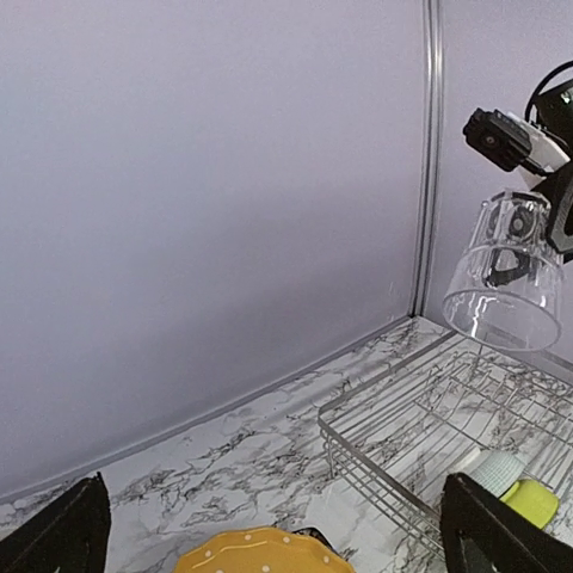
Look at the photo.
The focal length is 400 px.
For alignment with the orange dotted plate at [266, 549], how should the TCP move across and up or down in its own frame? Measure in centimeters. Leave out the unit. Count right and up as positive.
-1, -31
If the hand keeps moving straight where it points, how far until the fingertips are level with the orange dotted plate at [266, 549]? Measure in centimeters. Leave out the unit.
16
